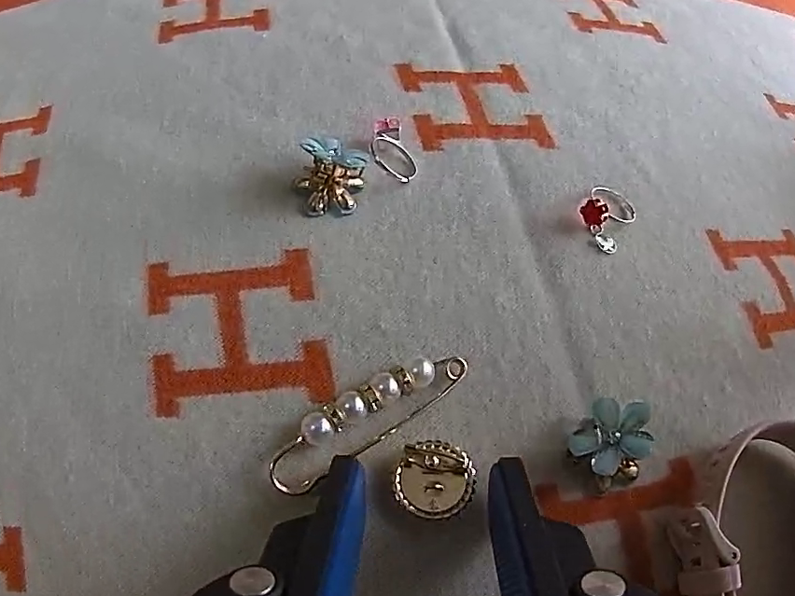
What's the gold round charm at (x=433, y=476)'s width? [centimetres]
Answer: Somewhere near 1.9 cm.
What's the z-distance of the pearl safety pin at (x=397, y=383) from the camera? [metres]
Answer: Estimated at 0.139 m.
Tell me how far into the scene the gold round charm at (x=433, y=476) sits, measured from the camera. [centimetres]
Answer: 13.0 cm, roughly.
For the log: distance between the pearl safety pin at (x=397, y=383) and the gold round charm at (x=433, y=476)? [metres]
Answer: I get 0.024 m.
